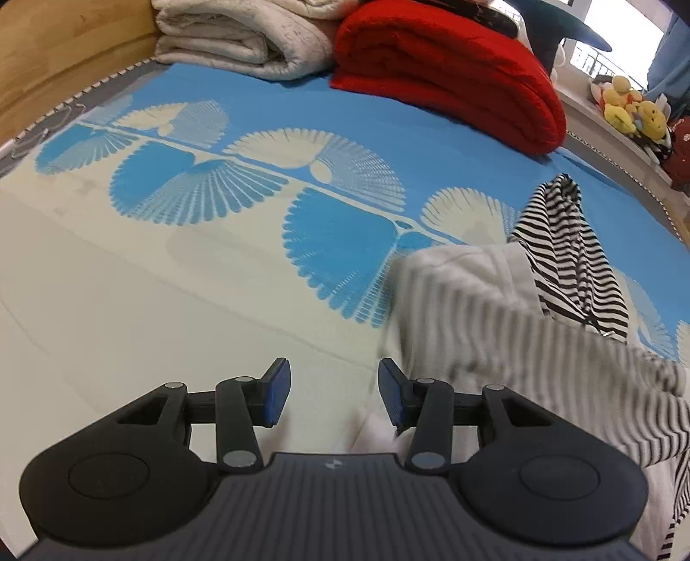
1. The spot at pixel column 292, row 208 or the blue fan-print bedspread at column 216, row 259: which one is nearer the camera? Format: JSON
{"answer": "blue fan-print bedspread at column 216, row 259"}
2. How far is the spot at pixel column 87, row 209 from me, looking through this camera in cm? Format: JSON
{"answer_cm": 33.0}
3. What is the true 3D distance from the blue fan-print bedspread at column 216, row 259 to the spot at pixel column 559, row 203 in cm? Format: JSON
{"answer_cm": 53.6}
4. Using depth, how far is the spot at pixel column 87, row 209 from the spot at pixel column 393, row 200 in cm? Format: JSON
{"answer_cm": 42.7}
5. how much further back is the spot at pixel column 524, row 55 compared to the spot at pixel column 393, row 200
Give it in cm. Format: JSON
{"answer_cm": 8.5}
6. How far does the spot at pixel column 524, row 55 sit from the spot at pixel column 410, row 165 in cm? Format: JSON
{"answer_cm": 46.4}
